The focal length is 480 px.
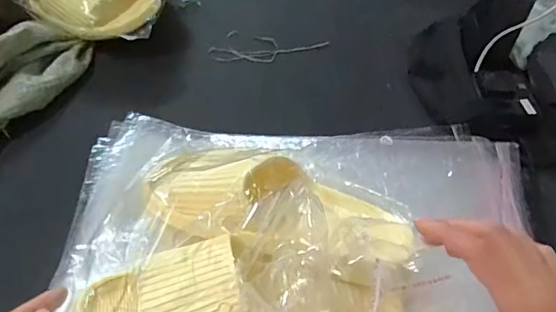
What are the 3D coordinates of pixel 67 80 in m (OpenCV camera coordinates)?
(-0.256, -0.092, 0.584)

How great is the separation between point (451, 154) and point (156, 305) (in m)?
0.310

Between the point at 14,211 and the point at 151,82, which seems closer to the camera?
the point at 14,211

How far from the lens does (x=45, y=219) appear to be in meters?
0.550

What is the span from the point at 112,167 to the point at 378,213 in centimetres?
25.1

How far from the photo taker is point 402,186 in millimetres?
464

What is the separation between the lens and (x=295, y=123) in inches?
26.63

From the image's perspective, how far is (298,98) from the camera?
689 millimetres

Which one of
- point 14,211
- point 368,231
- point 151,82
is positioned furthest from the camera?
point 151,82

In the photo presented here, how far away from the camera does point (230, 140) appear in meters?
0.502

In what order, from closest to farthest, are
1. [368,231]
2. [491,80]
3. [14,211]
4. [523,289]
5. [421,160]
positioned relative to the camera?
[523,289] → [368,231] → [421,160] → [14,211] → [491,80]

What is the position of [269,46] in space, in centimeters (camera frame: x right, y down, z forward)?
(-1.2, -15.6, 68.3)

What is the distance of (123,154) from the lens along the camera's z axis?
466mm

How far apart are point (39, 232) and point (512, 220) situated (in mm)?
495

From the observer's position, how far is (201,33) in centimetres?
71.2

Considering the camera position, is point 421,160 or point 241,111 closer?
point 421,160

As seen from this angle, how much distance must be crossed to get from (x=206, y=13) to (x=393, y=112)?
0.327m

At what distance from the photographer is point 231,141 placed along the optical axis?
50.3cm

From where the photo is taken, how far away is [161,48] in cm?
69.4

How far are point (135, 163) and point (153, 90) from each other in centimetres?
23.9

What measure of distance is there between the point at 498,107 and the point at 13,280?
1.909ft

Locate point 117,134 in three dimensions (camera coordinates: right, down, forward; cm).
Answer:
(-16.1, -2.2, 48.3)

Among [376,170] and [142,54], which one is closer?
[376,170]
